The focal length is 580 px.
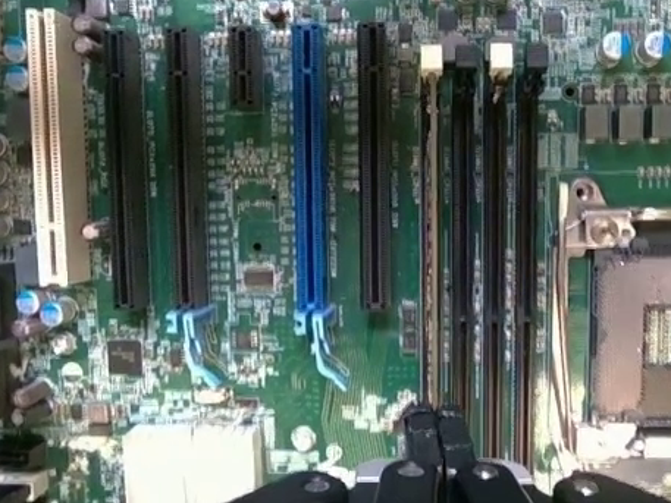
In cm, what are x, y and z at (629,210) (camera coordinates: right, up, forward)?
(9.3, 1.3, 17.6)

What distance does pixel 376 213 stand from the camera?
185 millimetres

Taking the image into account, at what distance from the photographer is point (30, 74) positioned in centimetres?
18.5

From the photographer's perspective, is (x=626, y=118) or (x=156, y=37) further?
(x=156, y=37)

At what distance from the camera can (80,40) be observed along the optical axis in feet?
0.614

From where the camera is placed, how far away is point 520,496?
0.096 meters

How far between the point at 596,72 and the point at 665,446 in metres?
0.124

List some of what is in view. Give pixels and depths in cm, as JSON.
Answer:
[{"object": "motherboard", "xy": [266, 219], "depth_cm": 19.5}, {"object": "open processor socket", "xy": [670, 323], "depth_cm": 17.9}]

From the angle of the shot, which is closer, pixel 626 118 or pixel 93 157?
pixel 626 118

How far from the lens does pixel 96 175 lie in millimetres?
199

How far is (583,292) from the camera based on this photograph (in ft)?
0.596

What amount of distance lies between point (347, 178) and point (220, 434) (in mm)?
95

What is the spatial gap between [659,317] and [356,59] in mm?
130

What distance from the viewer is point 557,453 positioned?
0.610 feet

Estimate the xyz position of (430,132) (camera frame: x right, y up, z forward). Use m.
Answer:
(0.030, 0.038, 0.181)

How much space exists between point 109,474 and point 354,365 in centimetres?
9.6

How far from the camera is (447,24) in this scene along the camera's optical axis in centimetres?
18.3
